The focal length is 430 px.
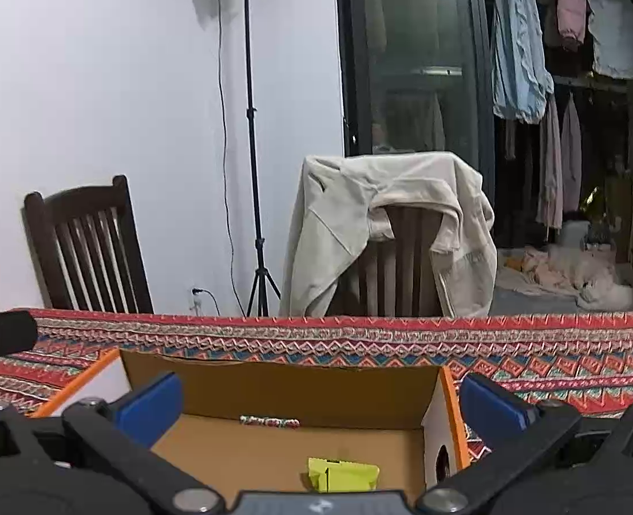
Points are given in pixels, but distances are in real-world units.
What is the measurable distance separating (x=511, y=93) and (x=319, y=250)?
1818 mm

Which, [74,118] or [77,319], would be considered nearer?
[77,319]

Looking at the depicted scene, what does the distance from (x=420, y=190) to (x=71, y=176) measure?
35.74 inches

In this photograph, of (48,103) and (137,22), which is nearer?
(48,103)

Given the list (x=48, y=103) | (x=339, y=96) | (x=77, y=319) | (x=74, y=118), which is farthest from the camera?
(x=339, y=96)

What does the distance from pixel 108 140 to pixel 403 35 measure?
142.3 cm

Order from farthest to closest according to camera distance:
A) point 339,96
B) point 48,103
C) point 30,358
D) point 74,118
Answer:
point 339,96, point 74,118, point 48,103, point 30,358

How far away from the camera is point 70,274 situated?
2.967 feet

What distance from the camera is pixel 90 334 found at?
2.002 feet

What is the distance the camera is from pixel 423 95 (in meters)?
1.882

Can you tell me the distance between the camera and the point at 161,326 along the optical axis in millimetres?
634

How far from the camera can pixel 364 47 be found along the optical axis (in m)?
1.786

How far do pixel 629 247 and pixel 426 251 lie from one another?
3092 millimetres

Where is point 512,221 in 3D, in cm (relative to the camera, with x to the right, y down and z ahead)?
(154.7, -29.2, 311.9)

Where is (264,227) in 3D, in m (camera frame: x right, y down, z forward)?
(-0.228, -0.133, 1.851)

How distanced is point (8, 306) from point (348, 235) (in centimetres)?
85.8

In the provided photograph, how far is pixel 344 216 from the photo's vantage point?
1.129 metres

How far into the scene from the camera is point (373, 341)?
555 mm

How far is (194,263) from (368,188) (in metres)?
0.802

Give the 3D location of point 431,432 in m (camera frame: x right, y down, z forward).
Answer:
(0.096, 0.145, 0.325)

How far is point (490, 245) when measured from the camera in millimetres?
1081

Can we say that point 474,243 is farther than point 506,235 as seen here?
No

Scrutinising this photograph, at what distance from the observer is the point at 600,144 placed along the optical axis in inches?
115.06
